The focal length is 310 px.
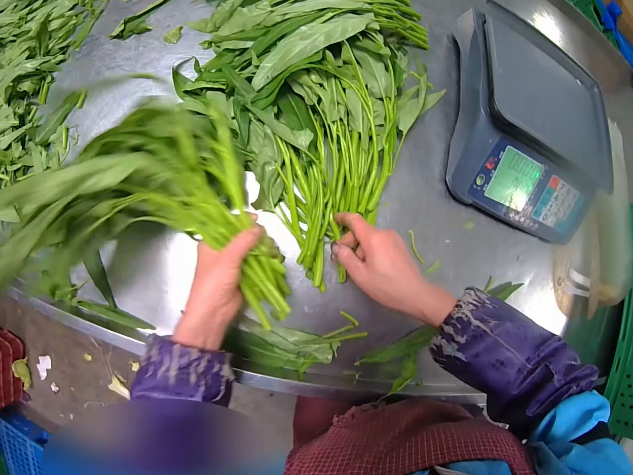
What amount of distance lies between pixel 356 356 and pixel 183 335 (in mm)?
254

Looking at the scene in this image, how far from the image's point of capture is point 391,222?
1.436ft

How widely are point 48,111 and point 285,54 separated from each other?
431mm

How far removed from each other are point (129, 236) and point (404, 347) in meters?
0.43

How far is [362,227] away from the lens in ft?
1.07

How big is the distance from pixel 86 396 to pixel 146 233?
3.928ft

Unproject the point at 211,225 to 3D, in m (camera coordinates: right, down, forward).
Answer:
(-0.108, -0.013, 0.312)

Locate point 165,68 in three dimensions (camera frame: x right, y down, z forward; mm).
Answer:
(-229, -270, 402)

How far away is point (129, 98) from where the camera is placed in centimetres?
39.2

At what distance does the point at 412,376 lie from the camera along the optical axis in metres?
0.43

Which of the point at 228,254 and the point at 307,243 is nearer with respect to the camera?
the point at 228,254

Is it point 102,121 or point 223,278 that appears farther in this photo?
point 102,121

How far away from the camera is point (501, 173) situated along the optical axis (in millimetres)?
408

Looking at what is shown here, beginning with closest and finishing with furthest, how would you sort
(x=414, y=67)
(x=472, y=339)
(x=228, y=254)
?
(x=472, y=339), (x=228, y=254), (x=414, y=67)

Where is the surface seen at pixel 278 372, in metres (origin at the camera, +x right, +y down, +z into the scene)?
(-0.048, 0.190, 0.410)

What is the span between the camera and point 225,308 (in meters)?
0.30

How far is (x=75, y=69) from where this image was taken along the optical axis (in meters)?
0.38

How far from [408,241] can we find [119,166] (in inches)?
14.80

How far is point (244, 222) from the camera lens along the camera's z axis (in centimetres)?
32.9

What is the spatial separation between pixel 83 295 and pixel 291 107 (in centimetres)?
41.0

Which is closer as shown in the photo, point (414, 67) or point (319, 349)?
point (319, 349)

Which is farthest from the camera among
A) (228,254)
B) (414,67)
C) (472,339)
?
(414,67)

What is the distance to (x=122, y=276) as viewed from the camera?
38.7 centimetres
